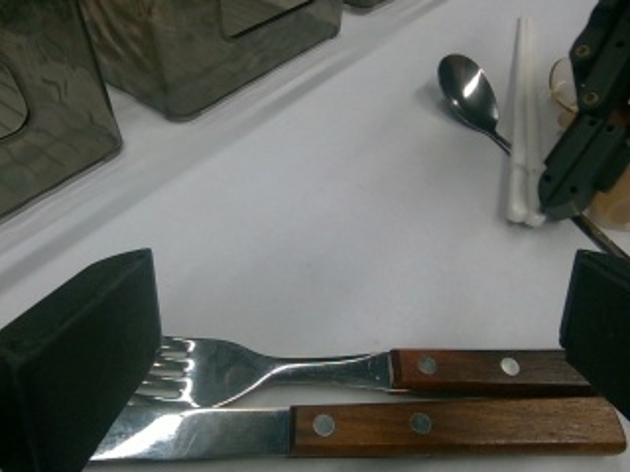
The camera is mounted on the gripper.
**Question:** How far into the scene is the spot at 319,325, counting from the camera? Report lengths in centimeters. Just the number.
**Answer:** 15.1

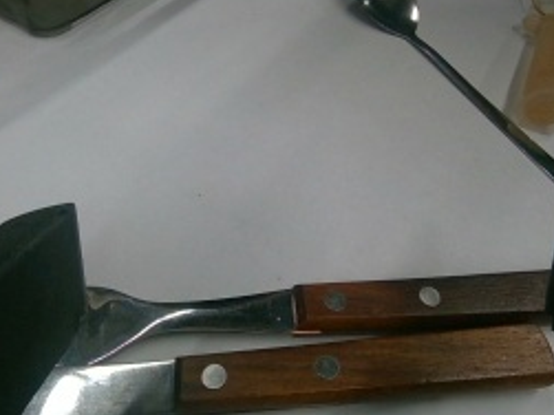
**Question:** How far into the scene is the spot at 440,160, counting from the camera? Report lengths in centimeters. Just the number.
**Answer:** 18.1

